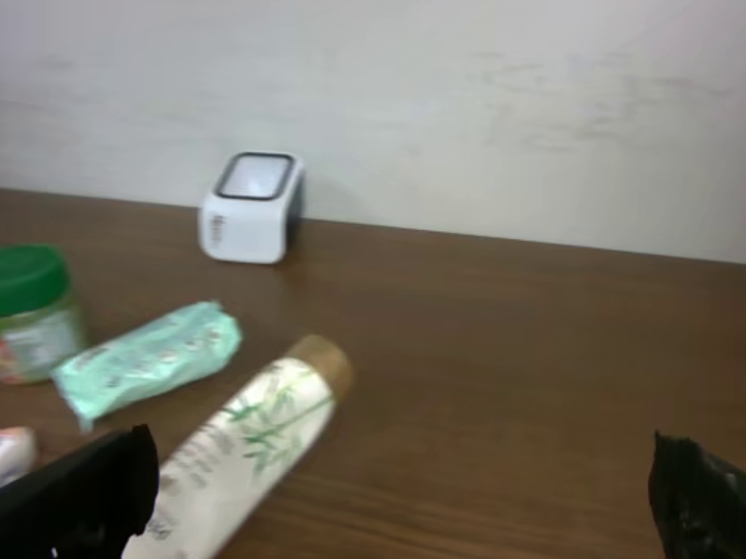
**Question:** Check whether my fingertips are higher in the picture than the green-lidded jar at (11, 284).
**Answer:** No.

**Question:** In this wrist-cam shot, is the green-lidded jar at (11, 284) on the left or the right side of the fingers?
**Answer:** left

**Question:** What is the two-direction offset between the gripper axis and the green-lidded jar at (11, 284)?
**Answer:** 25.0cm to the left and 6.8cm down.

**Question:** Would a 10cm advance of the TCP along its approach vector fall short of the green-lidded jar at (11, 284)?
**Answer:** Yes.

